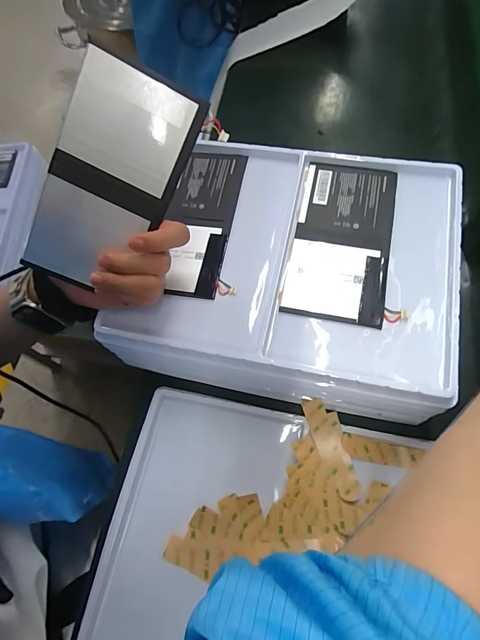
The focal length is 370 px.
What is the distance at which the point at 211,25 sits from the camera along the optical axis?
755 mm

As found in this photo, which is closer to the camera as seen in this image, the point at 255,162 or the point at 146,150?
the point at 146,150

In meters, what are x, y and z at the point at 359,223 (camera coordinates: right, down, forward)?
(0.117, -0.095, 0.358)

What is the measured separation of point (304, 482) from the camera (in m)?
0.34

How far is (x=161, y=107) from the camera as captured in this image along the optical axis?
27.3cm

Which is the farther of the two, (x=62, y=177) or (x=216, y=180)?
(x=216, y=180)

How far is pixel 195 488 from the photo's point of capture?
1.265 ft

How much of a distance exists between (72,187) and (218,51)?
0.72 metres

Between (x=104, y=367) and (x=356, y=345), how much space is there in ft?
2.90

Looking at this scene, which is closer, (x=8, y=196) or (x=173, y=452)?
(x=173, y=452)

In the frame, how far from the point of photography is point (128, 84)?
26.6 cm

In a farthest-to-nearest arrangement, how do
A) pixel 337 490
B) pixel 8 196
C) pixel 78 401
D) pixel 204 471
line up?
pixel 78 401
pixel 8 196
pixel 204 471
pixel 337 490

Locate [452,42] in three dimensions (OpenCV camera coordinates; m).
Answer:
(0.364, -0.474, 0.617)

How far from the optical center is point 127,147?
279mm

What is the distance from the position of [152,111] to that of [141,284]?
0.13 metres

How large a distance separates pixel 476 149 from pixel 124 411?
1.07 m

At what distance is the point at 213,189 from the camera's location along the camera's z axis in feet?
1.29

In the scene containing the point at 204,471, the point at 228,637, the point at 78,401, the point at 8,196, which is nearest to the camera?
the point at 228,637

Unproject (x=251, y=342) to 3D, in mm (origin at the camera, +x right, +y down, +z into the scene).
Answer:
(10, 20, 324)

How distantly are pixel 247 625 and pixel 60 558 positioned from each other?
34.6 cm

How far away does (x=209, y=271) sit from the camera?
355 millimetres

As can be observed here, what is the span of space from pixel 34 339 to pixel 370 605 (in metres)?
0.40

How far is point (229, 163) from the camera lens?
1.316 feet
